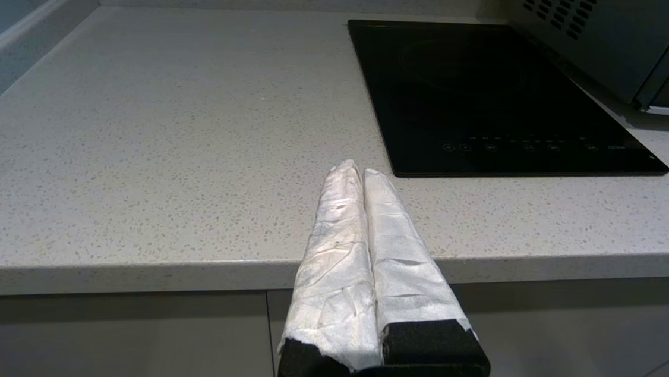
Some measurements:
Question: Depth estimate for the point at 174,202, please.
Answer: 0.36 m from the camera.

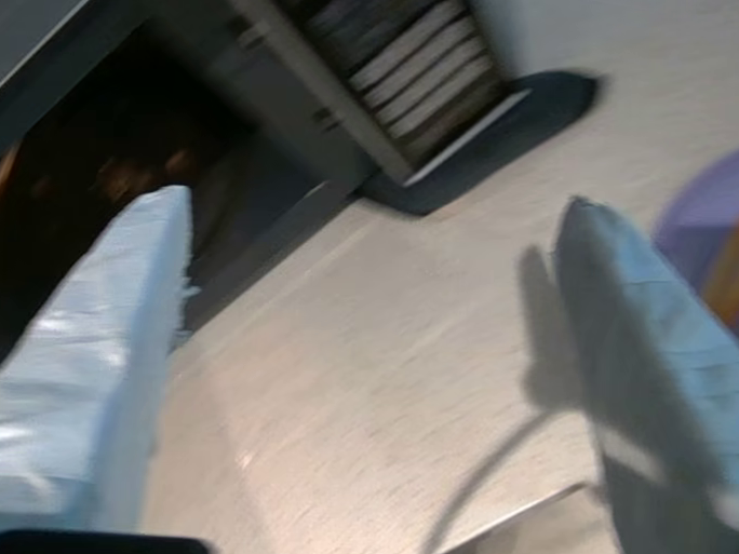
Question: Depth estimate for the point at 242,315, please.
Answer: 0.57 m from the camera.

